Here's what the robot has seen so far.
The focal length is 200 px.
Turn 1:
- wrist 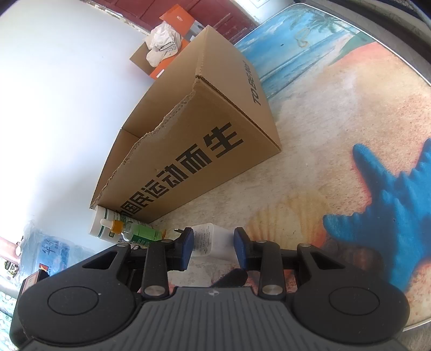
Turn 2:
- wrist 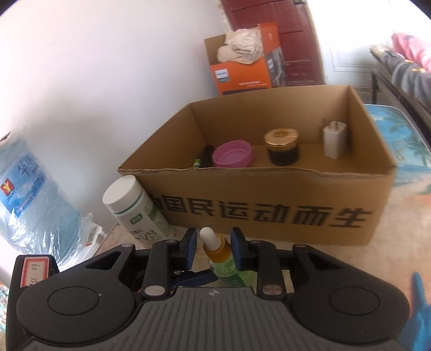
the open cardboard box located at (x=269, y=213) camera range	18.5cm
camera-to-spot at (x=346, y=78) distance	138.6cm
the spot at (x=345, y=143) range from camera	27.6cm
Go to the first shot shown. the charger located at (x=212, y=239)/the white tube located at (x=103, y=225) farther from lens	the white tube
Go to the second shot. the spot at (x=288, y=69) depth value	163.3cm
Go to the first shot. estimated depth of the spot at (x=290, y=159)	17.9cm
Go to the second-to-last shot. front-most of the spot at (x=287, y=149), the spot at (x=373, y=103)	the spot at (x=373, y=103)
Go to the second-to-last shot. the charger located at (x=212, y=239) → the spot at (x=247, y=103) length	12.3cm
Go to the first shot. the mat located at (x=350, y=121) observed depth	14.1cm
